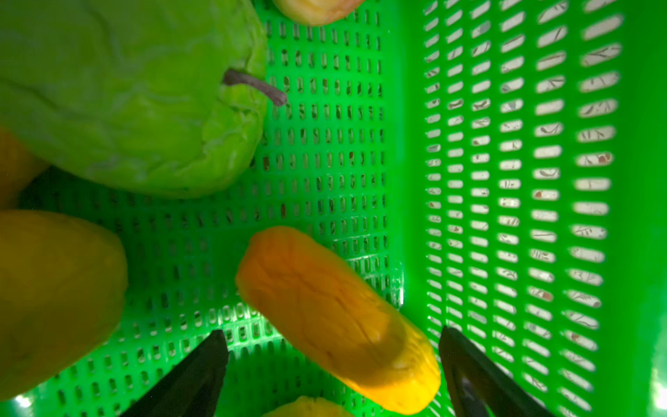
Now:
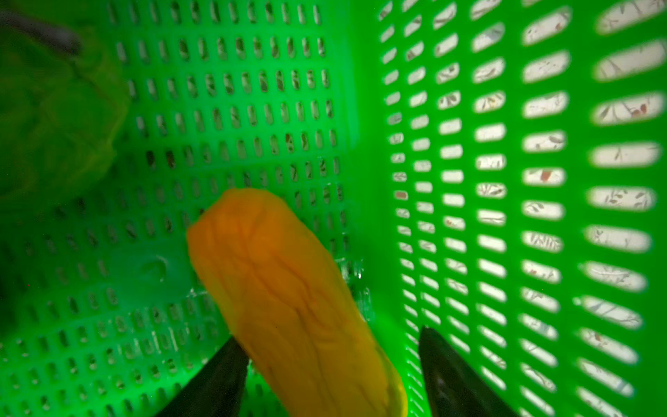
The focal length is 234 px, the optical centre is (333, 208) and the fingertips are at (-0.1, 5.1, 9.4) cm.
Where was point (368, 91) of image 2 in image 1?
[412, 126]
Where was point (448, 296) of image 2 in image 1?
[470, 296]
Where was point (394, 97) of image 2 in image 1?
[435, 132]
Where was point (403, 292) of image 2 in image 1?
[429, 293]
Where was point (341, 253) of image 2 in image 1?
[380, 248]
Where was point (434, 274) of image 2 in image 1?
[460, 278]
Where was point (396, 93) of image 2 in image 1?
[437, 130]
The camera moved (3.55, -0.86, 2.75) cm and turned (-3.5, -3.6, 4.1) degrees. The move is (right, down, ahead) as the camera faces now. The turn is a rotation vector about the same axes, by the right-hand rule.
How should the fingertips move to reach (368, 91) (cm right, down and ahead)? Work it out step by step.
Match in image 1: (412, 126)
Lens distortion: small
Corrected for the turn = (412, 126) rotated by (3.5, 3.6, -4.1) degrees = (424, 101)
Parallax in x = 424 - 368 = 56 px
Pixels from centre = 424 - 333 = 91 px
Depth = (focal length × move right - pixels from centre × move ahead) / parallax = (234 × 3.55 - 91 × 2.75) / 56 = (830.7 - 250.25) / 56 = 580.45 / 56 = 10.4 cm
Right of the camera ≈ 1.5 cm
Down from the camera ≈ -4.8 cm
From the fingertips = (right, down, depth) - fingertips = (1.5, -4.8, 10.4) - (-0.1, 5.1, 9.4) = (1.6, -9.9, 1.0) cm
Between the fingers? no
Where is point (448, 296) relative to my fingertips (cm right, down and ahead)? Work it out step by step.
Match in image 1: (470, 296)
Lens distortion: small
Corrected for the turn = (470, 296) rotated by (3.5, 3.6, -4.1) degrees = (493, 273)
Parallax in x = 493 - 448 = 45 px
Pixels from centre = 493 - 333 = 160 px
Depth = (focal length × move right - pixels from centre × move ahead) / parallax = (234 × 3.55 - 160 × 2.75) / 45 = (830.7 - 440) / 45 = 390.7 / 45 = 8.7 cm
Right of the camera ≈ 4.3 cm
Down from the camera ≈ 3.0 cm
From the fingertips = (right, down, depth) - fingertips = (4.3, 3.0, 8.7) - (-0.1, 5.1, 9.4) = (4.4, -2.1, -0.7) cm
Between the fingers? no
